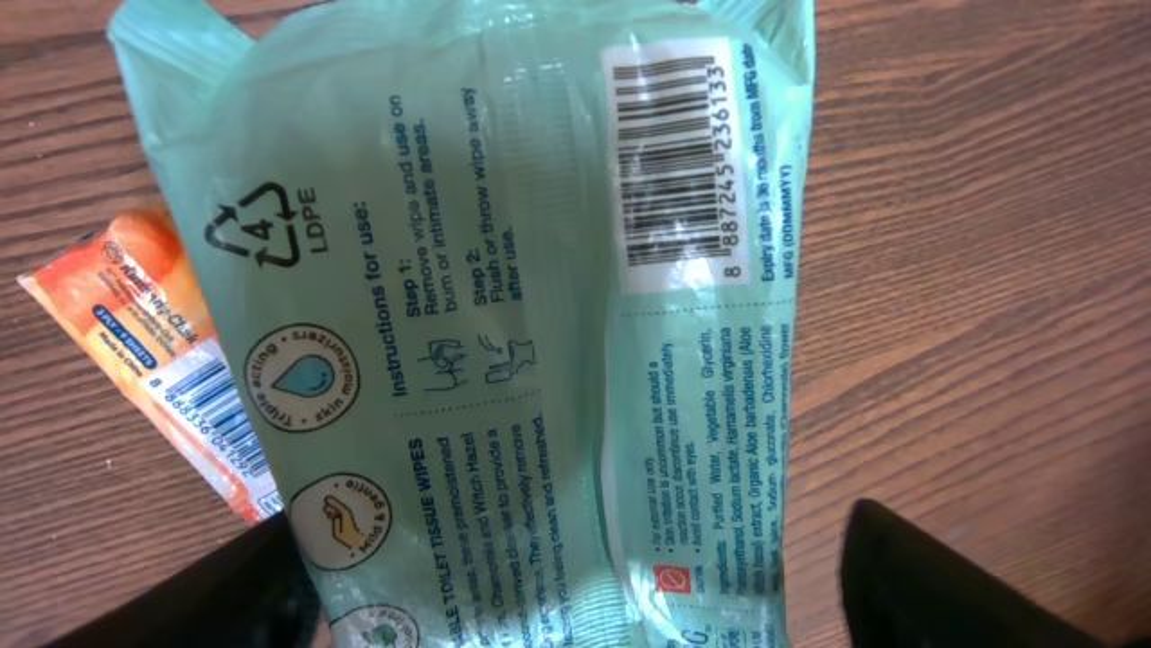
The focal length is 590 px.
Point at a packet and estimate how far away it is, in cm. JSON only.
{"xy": [481, 182], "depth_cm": 6.6}
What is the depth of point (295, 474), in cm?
7.1
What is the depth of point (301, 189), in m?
0.063
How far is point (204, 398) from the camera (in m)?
0.116
